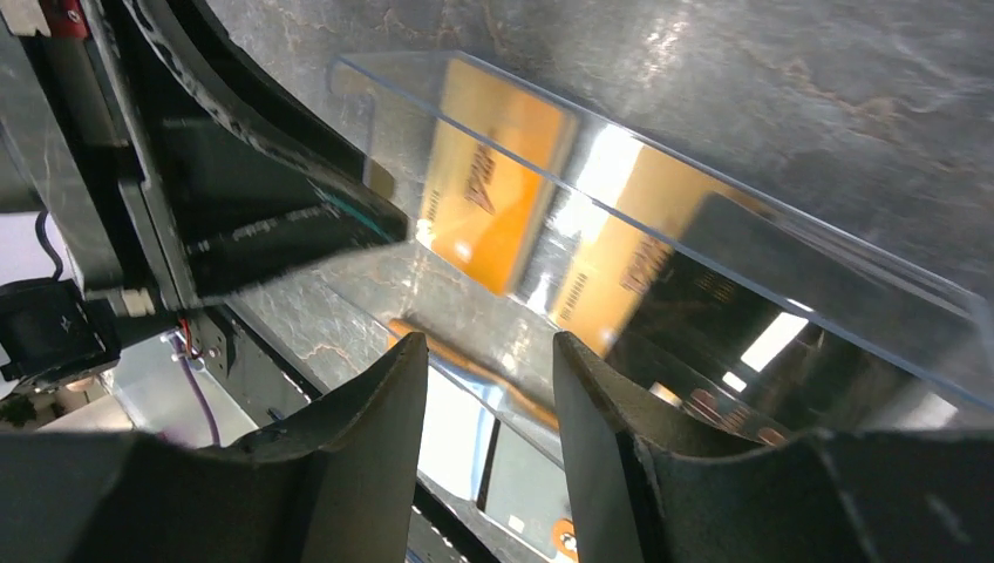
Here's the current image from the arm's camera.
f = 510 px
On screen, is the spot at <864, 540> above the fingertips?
No
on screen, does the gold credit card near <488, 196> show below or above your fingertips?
Above
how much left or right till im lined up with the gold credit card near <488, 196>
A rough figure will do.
Left 2 millimetres
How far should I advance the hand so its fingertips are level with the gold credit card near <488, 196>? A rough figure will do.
91 millimetres
